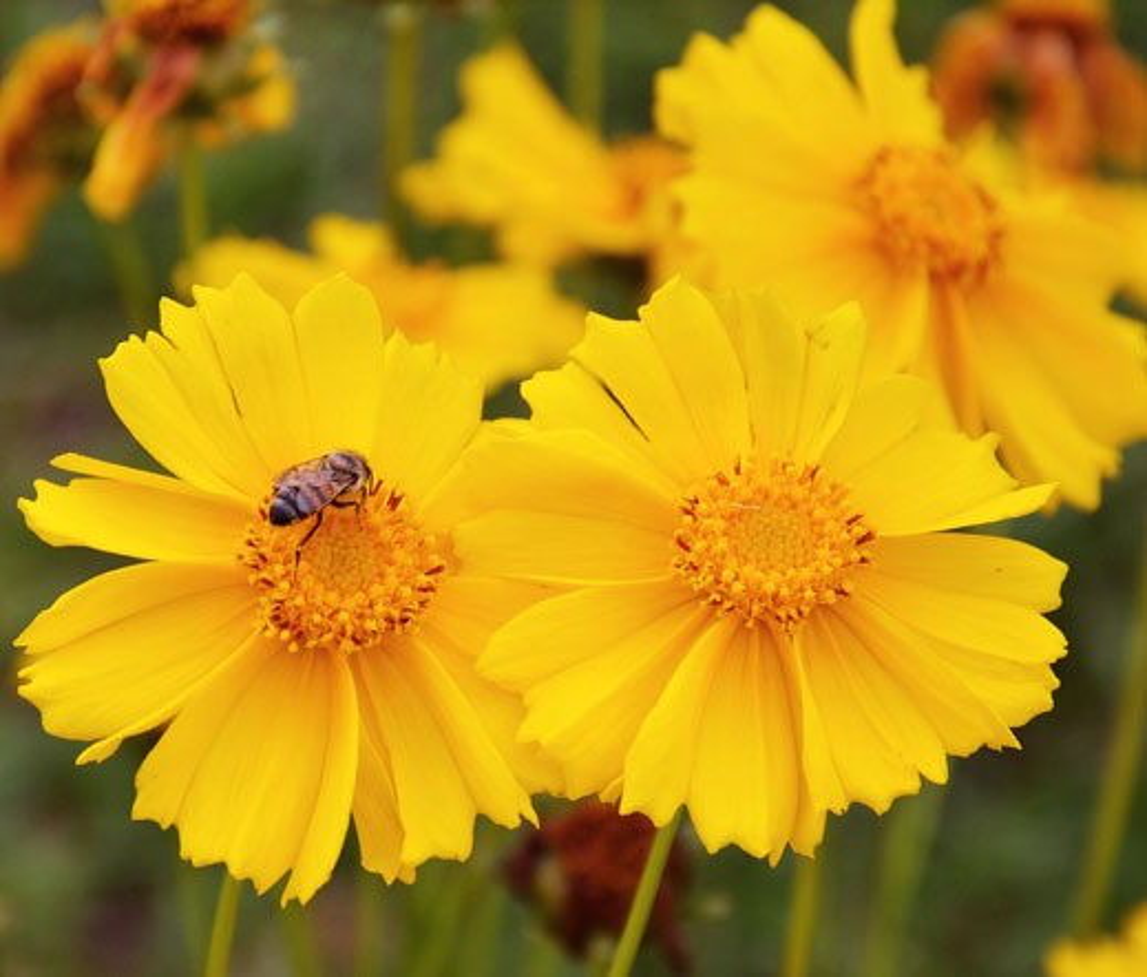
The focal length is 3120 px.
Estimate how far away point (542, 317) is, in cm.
41.8
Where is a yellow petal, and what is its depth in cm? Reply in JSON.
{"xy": [261, 770], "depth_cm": 27.8}
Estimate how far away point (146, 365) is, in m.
0.282
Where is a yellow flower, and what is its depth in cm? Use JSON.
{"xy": [279, 602], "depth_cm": 28.2}
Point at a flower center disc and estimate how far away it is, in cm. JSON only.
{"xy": [343, 575], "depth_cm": 28.5}
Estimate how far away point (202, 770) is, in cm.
27.7
